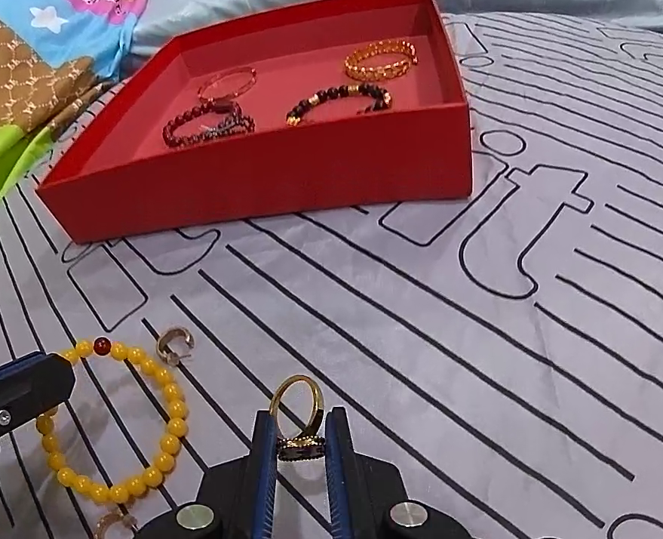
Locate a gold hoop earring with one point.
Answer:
[176,344]

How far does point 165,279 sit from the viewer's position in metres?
0.226

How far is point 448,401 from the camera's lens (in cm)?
15.2

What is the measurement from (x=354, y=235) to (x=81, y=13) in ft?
2.070

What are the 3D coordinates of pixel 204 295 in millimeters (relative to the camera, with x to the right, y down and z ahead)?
(-59, 12, 212)

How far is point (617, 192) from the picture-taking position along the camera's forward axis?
0.198 metres

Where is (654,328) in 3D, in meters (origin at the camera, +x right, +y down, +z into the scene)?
(0.125, 0.019, 0.148)

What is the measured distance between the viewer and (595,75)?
28.0cm

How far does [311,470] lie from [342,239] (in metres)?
0.107

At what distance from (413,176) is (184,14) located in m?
0.487

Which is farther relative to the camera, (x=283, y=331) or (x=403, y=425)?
(x=283, y=331)

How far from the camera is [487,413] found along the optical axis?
5.72 inches

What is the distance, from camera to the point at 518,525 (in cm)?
11.7

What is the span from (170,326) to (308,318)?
6.6 cm

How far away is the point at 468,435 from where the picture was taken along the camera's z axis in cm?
14.2

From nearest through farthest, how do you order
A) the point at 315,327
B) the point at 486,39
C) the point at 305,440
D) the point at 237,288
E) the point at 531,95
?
the point at 305,440 → the point at 315,327 → the point at 237,288 → the point at 531,95 → the point at 486,39

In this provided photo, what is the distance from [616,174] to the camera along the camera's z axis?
20.6 centimetres

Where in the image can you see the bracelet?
(173, 408)

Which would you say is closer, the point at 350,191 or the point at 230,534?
the point at 230,534

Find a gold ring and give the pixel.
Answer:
(296, 401)
